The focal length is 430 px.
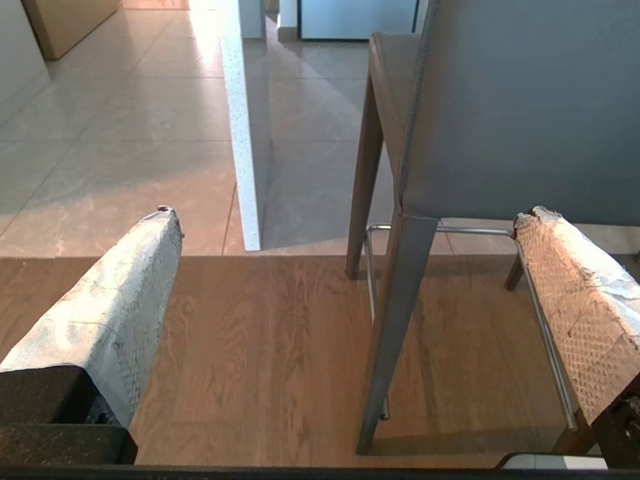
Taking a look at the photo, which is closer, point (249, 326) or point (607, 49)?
point (607, 49)

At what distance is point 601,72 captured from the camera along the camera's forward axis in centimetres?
30.6

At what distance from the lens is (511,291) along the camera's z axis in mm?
1046

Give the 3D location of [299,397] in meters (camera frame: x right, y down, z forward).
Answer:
(-0.038, 0.306, 0.831)

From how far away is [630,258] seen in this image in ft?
3.758

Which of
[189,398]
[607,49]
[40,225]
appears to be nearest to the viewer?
[607,49]

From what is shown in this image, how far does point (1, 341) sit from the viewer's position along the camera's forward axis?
89.7cm

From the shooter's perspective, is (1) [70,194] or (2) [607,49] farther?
(1) [70,194]

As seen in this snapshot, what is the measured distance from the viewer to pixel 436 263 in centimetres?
111.0

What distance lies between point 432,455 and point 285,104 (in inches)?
56.10

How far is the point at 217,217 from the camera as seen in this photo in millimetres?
1225

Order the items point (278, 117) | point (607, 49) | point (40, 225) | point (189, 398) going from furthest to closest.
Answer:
point (278, 117) → point (40, 225) → point (189, 398) → point (607, 49)

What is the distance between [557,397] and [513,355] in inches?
4.34

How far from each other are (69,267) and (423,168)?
99.9 centimetres

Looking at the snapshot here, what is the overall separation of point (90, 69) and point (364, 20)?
4.597 feet

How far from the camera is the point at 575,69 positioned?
0.307m

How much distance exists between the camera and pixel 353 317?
38.39 inches

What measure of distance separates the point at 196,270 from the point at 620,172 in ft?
2.984

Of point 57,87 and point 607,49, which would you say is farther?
point 57,87

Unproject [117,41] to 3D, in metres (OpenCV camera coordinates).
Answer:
(-1.089, -1.073, 2.317)

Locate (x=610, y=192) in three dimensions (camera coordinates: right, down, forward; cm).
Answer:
(25.1, -4.1, 37.5)

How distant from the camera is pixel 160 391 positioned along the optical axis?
2.724 feet

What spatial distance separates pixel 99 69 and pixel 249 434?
192.4 cm
